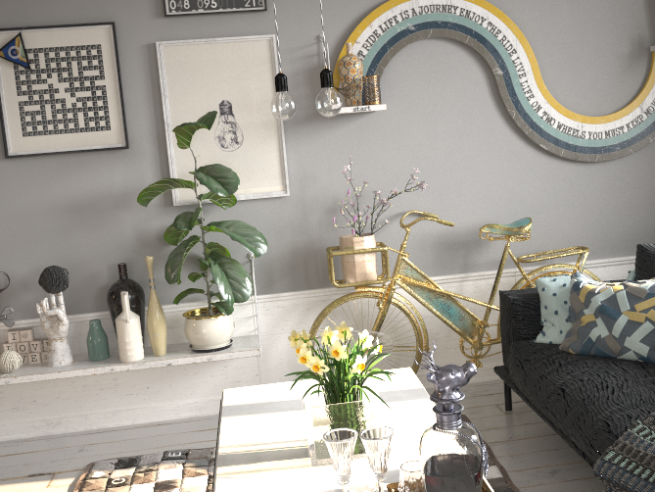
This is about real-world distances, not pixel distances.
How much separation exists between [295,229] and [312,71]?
808 mm

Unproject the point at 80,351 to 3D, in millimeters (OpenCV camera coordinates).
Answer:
(-1235, 528, 4447)

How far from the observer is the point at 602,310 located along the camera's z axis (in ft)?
11.4

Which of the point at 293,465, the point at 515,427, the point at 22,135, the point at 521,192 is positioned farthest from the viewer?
the point at 521,192

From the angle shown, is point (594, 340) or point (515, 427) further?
point (515, 427)

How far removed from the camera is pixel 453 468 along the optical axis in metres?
1.93

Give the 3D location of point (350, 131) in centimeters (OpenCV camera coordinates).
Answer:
(12, -58, 442)

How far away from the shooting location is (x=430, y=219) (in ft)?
13.4

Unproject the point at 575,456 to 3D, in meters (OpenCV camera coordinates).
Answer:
(1.03, 0.87, 3.56)

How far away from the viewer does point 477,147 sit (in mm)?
4489

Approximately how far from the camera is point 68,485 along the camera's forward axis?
12.4 ft

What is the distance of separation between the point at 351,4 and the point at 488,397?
82.7 inches

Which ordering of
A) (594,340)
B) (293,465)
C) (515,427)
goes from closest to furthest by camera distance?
(293,465), (594,340), (515,427)

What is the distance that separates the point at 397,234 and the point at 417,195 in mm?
231

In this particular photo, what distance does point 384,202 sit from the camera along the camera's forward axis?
426 centimetres

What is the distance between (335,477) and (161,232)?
91.8 inches

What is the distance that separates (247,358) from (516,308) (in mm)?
1436

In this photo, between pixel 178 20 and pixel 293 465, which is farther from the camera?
pixel 178 20

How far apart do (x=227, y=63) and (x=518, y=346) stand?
196 centimetres

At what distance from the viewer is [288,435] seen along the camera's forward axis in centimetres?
269

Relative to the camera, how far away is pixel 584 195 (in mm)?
4574

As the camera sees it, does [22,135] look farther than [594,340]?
Yes

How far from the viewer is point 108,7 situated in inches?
167
